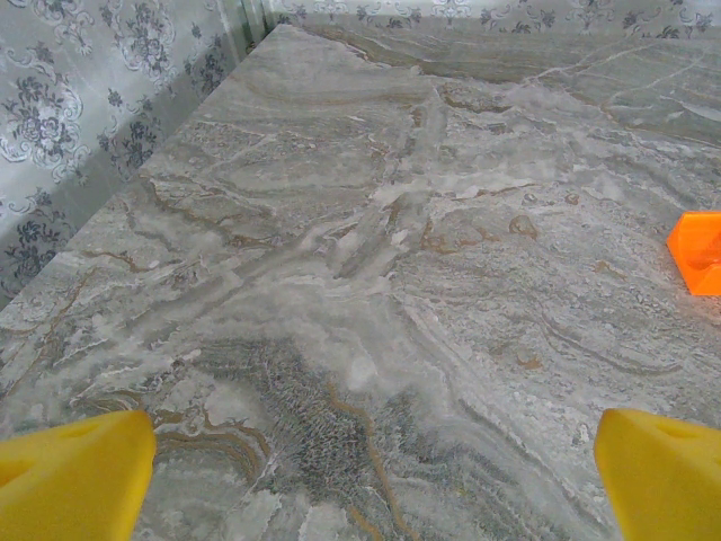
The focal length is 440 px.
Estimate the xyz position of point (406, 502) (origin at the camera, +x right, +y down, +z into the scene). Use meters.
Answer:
(0.013, 0.075, 0.144)

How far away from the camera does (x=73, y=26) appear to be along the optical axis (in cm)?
28.6

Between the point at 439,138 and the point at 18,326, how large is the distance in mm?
244

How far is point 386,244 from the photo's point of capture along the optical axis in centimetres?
21.8

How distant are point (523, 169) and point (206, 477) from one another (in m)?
0.213

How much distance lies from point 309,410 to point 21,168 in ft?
0.808

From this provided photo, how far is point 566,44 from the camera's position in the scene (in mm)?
335

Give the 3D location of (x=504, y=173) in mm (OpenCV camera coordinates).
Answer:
(77, -54, 244)

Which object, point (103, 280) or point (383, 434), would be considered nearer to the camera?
point (383, 434)

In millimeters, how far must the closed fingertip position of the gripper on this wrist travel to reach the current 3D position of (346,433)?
72

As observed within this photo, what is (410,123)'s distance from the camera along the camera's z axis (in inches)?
11.19

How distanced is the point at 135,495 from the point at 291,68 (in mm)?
334

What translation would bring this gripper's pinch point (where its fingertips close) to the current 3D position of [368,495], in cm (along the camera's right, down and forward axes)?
(0.0, 3.9, 5.3)

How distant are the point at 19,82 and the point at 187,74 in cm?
15.4

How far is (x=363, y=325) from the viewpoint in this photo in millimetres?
189

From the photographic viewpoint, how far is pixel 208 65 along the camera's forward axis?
16.46 inches

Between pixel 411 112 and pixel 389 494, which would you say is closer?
pixel 389 494

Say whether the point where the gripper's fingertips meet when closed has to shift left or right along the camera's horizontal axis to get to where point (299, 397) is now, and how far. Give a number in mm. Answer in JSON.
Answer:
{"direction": "left", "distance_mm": 27}

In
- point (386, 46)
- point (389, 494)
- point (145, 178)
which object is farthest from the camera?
point (386, 46)

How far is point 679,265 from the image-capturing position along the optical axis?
0.191 metres

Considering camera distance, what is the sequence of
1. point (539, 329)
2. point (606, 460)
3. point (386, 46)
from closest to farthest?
1. point (606, 460)
2. point (539, 329)
3. point (386, 46)

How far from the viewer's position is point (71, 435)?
0.079 m

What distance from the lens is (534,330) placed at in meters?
0.179

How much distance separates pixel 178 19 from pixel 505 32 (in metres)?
0.274

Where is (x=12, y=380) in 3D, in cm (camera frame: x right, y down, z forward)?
(-15.1, 4.7, 18.7)

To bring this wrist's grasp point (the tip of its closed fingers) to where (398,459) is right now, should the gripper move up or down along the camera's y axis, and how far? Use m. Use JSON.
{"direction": "down", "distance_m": 0.030}

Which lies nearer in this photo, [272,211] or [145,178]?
[272,211]
